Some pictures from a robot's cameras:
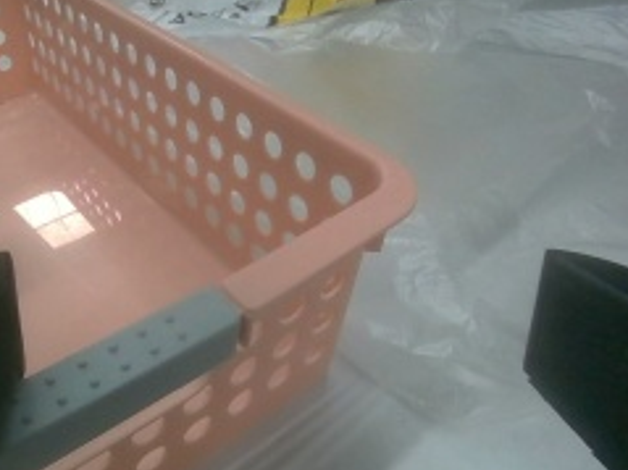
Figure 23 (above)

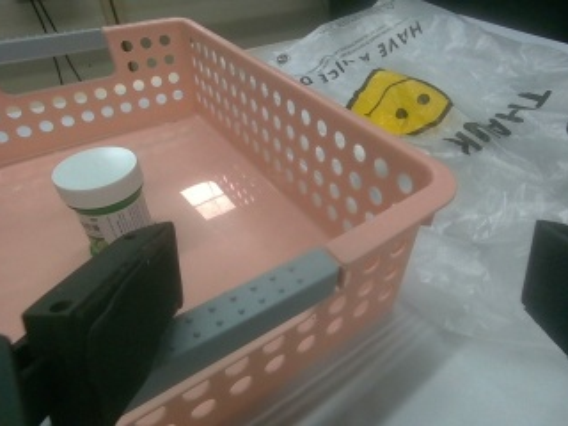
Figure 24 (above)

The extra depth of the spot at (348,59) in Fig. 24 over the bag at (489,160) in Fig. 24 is 11.6 centimetres.
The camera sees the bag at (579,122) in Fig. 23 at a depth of 36.0 centimetres.
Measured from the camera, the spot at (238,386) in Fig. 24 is 14.5 centimetres away.
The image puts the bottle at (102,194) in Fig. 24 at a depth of 19.4 centimetres.
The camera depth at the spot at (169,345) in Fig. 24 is 8.3 centimetres.
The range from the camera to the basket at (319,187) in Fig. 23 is 17.6 centimetres.
